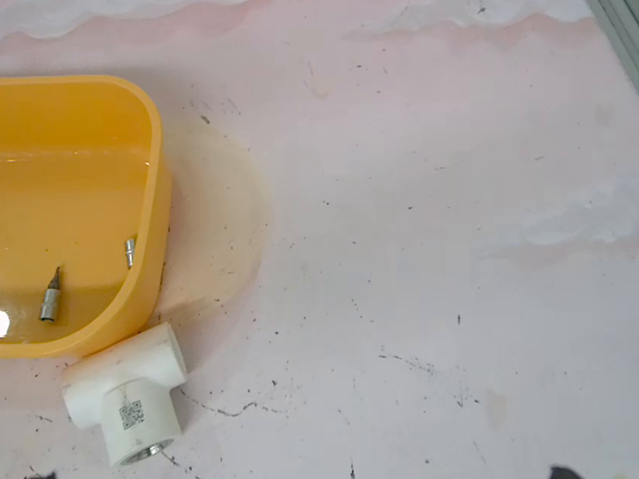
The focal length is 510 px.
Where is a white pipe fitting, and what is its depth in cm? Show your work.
Position in the image: (123, 380)
Edges: (109, 348), (157, 452)
Span in the image = sqrt((157 - 109)^2 + (452 - 348)^2) = 115 px
Actual span ≈ 5.7 cm
Depth = focal length * actual span / span in the image = 510 * 5.7 / 115 = 25.3 cm
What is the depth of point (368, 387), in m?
0.294
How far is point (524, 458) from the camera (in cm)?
27.3
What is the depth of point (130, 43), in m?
0.423
